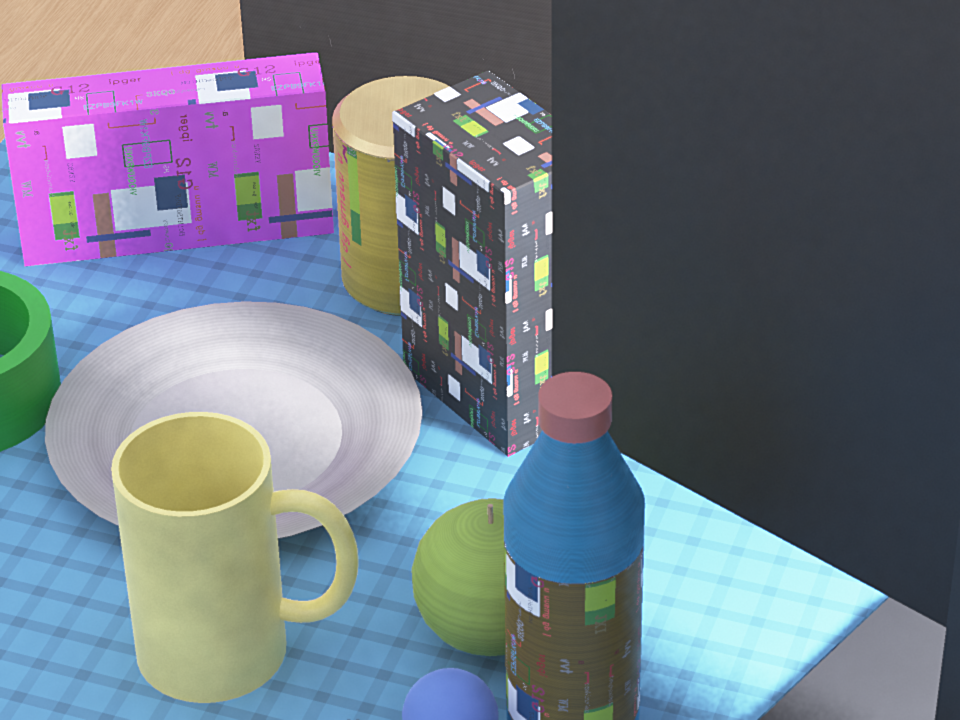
How far off is the box near (477, 253) from whoever took this picture in metres? Tell me briefly. -> The z-distance from the camera to the box near (477, 253) is 1.33 meters.
Not the pixel distance, the real one: how far is the box near (477, 253) from the mug near (213, 556) in metres? Tell me briefly. -> Going straight from the box near (477, 253) to the mug near (213, 556) covers 0.22 meters.
how far away is the mug near (213, 556) from the camera in this shot
In metres, please. Tell me briefly. -> The depth of the mug near (213, 556) is 1.20 meters.
Find the depth of the plate near (254, 374). In metres, please. Tell me briefly. -> The plate near (254, 374) has a depth from the camera of 1.43 meters.
